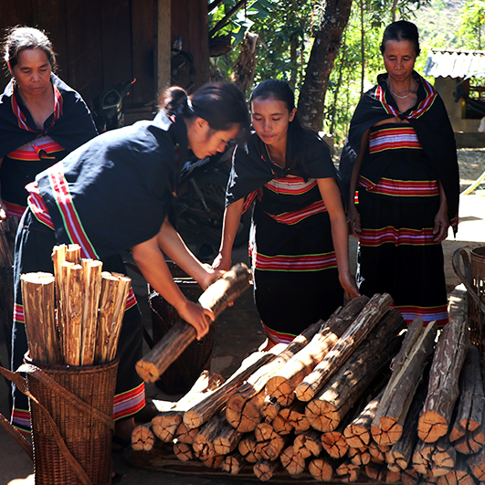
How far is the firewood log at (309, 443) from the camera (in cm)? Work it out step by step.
Edge pixels: (293, 448), (322, 448)
Real size ≈ 11.8 cm
Apparent size = 322 − 293 = 29 px
Focal length ≈ 620 px
Depth = focal length × real size / apparent size = 620 × 11.8 / 29 = 252.3 cm
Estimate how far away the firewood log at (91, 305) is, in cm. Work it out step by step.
Edge pixels: (92, 259), (90, 364)
Real size ≈ 39.0 cm
Apparent size = √((92 − 90)² + (364 − 259)²) = 105 px
Depth = focal length × real size / apparent size = 620 × 39.0 / 105 = 230.3 cm
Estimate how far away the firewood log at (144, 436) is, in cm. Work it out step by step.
Edge pixels: (148, 422), (148, 451)
Real size ≈ 12.7 cm
Apparent size = 451 − 422 = 29 px
Depth = focal length × real size / apparent size = 620 × 12.7 / 29 = 271.5 cm
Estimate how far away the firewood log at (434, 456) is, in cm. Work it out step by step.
Edge pixels: (412, 456), (456, 456)
Real size ≈ 16.8 cm
Apparent size = 456 − 412 = 44 px
Depth = focal length × real size / apparent size = 620 × 16.8 / 44 = 236.7 cm
